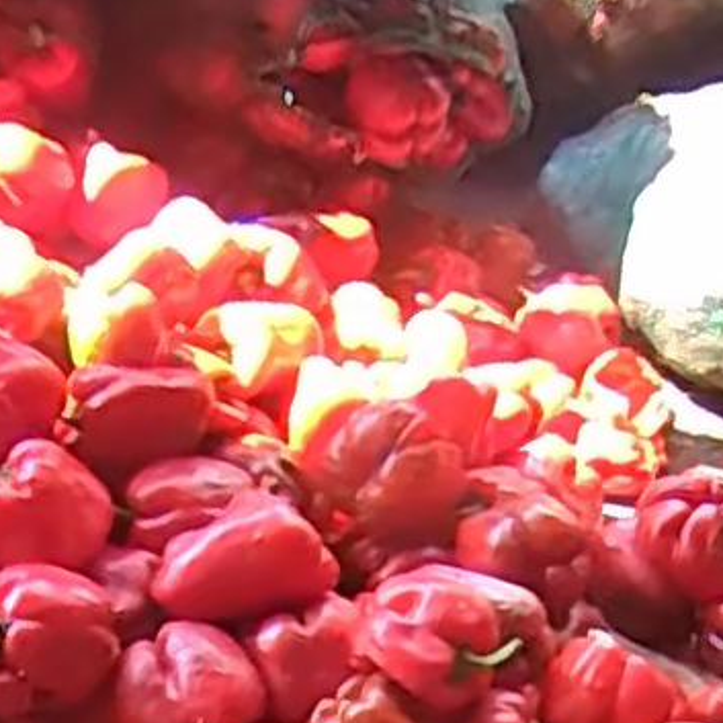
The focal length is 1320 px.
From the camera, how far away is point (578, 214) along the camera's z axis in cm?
168.5

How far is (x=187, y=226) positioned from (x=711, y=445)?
1.974ft

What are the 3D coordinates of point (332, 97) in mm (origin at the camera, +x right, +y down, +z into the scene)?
(-31, -278, 1435)

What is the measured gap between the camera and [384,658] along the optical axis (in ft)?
2.754

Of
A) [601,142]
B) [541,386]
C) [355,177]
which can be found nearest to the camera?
[541,386]

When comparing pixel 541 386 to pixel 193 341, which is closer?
pixel 193 341

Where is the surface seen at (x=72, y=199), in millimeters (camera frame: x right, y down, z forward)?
(-274, -152, 1272)

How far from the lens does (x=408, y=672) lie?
0.839 meters

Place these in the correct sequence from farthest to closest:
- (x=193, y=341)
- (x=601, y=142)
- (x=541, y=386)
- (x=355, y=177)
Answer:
(x=601, y=142), (x=355, y=177), (x=541, y=386), (x=193, y=341)

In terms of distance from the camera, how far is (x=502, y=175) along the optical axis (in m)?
1.663

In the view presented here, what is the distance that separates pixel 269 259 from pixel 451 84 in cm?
33.7

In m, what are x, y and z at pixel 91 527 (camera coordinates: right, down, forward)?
(-0.194, 0.119, 0.939)

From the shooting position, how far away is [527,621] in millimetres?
920

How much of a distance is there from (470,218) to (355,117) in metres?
0.271

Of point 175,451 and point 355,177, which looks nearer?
point 175,451

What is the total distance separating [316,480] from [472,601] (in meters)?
0.264

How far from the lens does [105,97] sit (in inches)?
55.65

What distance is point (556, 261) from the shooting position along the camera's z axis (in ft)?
5.525

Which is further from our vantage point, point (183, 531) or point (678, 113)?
point (678, 113)

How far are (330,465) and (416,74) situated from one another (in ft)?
1.687

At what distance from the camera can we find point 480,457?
1.162m

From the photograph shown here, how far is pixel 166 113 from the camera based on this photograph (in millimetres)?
1412

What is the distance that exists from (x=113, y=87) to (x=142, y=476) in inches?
22.10
